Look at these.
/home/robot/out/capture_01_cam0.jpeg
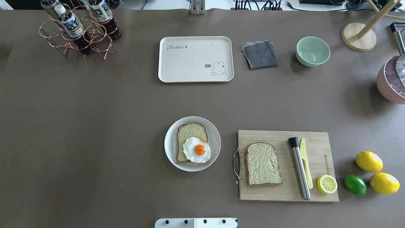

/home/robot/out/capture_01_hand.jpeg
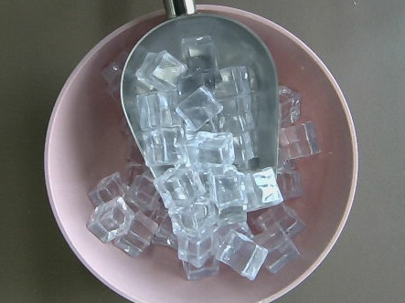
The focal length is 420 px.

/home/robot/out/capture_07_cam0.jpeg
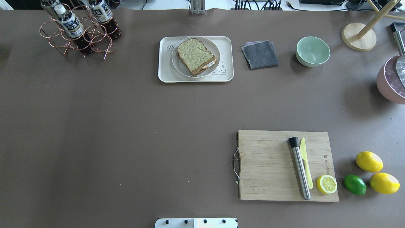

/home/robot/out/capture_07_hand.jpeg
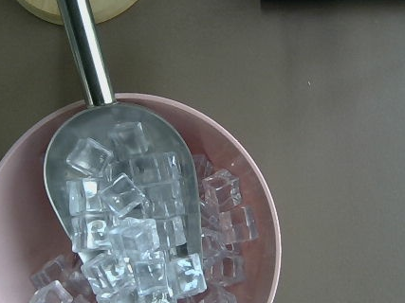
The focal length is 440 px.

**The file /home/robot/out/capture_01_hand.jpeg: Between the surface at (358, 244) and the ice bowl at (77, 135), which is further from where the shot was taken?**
the surface at (358, 244)

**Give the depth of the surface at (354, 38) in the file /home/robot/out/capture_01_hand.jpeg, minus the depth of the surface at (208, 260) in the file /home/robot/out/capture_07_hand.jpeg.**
6 cm

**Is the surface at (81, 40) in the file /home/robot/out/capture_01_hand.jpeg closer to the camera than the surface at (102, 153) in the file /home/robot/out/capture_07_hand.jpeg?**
no

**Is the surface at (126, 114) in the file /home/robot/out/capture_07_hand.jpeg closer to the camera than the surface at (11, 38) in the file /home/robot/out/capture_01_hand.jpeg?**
yes

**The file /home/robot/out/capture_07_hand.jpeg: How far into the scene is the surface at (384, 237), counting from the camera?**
36 cm

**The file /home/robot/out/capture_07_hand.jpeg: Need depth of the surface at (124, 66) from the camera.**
39 cm

